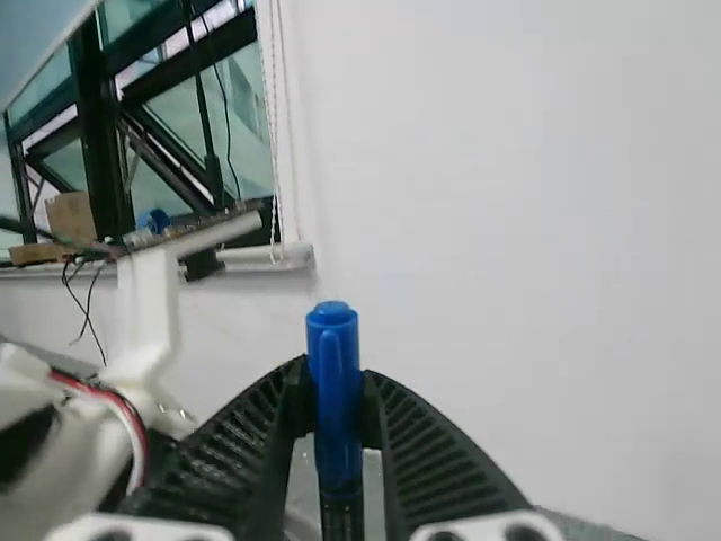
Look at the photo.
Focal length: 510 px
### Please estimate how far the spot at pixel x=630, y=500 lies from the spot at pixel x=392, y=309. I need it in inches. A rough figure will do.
~12 in

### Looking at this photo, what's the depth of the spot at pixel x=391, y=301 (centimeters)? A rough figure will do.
~62 cm

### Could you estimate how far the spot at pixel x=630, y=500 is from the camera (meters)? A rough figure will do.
~0.46 m

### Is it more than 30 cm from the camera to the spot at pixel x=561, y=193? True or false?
true

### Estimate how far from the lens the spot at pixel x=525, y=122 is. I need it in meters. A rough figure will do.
~0.47 m

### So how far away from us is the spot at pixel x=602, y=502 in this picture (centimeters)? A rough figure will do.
~48 cm

